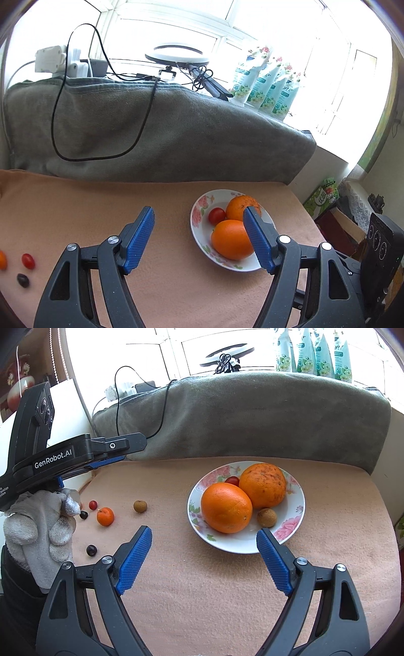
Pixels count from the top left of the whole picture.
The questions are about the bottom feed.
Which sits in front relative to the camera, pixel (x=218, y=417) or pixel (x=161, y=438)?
pixel (x=218, y=417)
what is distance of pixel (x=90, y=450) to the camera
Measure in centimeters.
8.4
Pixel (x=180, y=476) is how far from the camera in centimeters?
34.6
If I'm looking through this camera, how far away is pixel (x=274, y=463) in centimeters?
29.3
